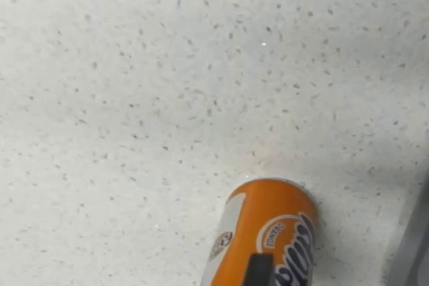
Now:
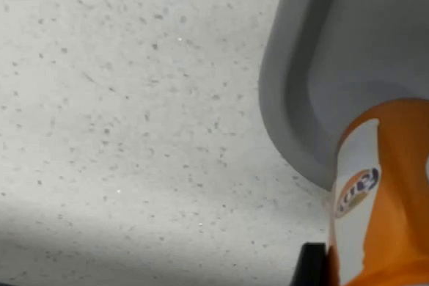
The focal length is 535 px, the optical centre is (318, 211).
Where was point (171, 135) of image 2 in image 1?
out of view
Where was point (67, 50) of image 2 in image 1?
hidden
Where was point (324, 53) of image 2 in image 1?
[428, 260]
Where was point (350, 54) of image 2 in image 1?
out of view
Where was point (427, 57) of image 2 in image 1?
out of view
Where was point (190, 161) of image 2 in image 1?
out of view
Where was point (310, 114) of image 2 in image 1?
out of view
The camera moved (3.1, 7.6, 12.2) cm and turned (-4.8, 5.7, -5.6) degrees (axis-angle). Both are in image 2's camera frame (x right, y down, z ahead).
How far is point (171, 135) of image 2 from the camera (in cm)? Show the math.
Same point in image 1: out of view, so can't triangulate
Depth by eye ≈ 26.7 cm
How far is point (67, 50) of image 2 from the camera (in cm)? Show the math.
Same point in image 1: hidden, so can't triangulate
Depth by eye ≈ 23.9 cm
